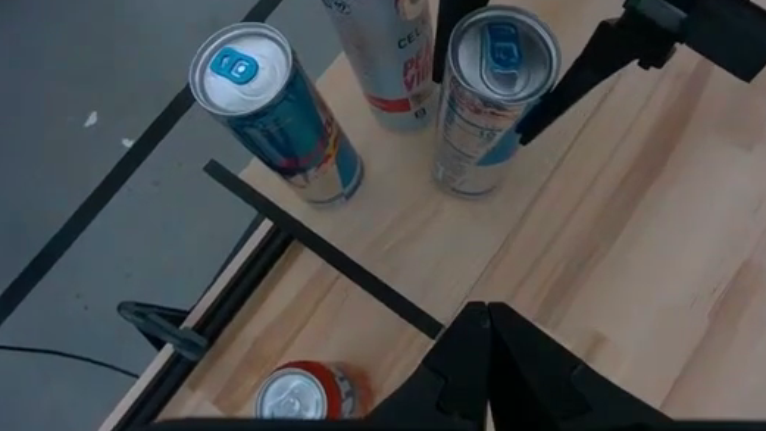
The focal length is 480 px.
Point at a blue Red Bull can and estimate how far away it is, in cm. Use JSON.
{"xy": [275, 115], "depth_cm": 23.1}
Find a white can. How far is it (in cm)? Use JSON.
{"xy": [374, 49], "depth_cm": 26.8}
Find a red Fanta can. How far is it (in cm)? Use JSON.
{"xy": [305, 394], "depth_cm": 33.9}
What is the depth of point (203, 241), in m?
1.42
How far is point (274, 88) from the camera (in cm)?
22.3
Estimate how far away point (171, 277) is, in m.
1.40
